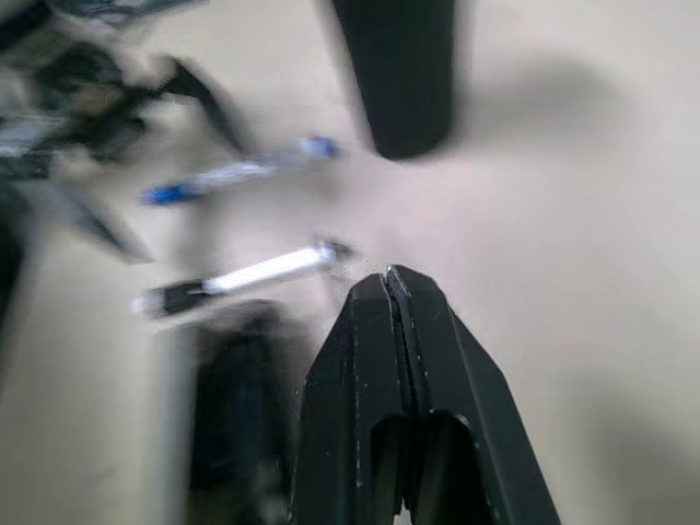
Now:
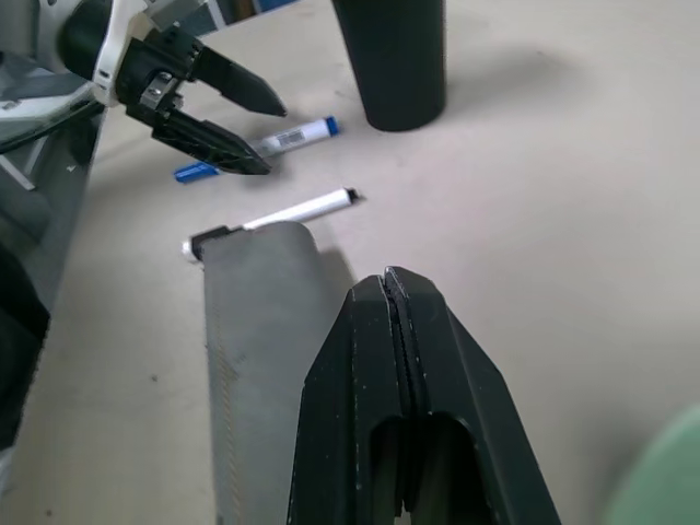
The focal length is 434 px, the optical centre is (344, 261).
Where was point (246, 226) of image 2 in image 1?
[219, 285]
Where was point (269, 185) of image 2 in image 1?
[249, 225]
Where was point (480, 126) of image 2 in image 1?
[498, 162]
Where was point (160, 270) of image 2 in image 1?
[121, 332]
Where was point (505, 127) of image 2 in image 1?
[528, 166]
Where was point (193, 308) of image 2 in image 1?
[153, 390]
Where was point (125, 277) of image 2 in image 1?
[83, 336]
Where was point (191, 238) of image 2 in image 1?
[154, 301]
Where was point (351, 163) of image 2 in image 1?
[344, 202]
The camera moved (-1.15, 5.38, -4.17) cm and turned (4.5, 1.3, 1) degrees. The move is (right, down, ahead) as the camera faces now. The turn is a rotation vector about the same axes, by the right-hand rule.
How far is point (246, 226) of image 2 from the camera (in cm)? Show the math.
Same point in image 1: (219, 285)
Lens distortion: small
With the camera's turn undone = (219, 285) rotated by (-4.5, -1.3, -1) degrees = (208, 322)
Parallax in y = 322 - 226 = 96 px
Pixels from centre = 322 - 261 = 61 px
Depth = (focal length · move down - pixels from centre · move ahead) / parallax = (434 · 5.38 - 61 · (-4.17)) / 96 = (2334.92 - (-254.37)) / 96 = 2589.29 / 96 = 27.0 cm
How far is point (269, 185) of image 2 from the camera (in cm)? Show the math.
Same point in image 1: (249, 225)
Lens distortion: small
With the camera's turn undone = (249, 225) rotated by (-4.5, -1.3, -1) degrees = (239, 261)
Parallax in y = 261 - 185 = 76 px
Pixels from centre = 261 - 261 = 0 px
Depth = (focal length · move down - pixels from centre · move ahead) / parallax = (434 · 5.38 - 0 · (-4.17)) / 76 = (2334.92 - 0) / 76 = 2334.92 / 76 = 30.7 cm
